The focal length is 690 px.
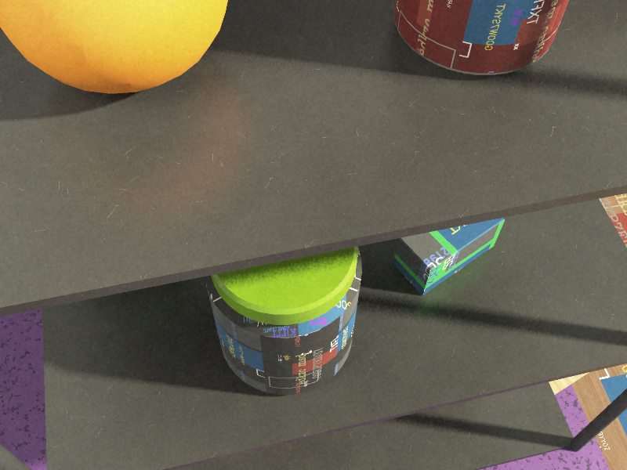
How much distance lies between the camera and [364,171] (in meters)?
0.246

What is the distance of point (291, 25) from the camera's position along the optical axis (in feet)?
0.945

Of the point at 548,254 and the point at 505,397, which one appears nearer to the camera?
the point at 548,254

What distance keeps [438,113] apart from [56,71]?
137 millimetres

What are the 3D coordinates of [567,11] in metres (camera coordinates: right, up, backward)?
(0.108, 0.095, -0.295)

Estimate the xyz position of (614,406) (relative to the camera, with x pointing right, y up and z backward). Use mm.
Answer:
(224, -128, -517)

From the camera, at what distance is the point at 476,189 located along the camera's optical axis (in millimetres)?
242

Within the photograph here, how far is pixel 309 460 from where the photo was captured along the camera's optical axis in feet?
1.935

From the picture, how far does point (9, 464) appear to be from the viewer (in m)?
0.317

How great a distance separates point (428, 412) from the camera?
614 mm

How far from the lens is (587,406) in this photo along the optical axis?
1.419 m

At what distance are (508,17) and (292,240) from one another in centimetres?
11.0

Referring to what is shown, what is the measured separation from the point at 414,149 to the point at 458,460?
41.6 centimetres

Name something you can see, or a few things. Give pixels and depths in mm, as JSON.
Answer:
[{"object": "jar", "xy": [288, 319], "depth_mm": 330}, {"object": "box", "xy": [443, 252], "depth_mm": 428}]

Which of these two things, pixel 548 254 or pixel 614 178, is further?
pixel 548 254

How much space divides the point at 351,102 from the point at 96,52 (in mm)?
95

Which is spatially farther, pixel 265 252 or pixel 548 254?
pixel 548 254

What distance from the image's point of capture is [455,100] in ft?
0.872
